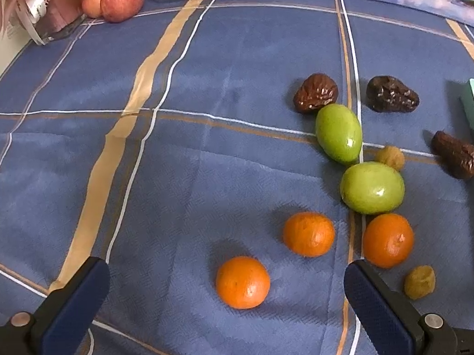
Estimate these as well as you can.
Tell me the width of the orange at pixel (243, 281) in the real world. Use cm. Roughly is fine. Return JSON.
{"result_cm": 3}
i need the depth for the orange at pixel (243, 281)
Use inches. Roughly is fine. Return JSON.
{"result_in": 7}
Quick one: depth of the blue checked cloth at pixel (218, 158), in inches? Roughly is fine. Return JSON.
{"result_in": 9}
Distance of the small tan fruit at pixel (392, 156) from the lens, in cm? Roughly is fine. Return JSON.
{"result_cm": 19}
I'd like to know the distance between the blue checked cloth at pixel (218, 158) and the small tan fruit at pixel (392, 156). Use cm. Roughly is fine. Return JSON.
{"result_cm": 14}
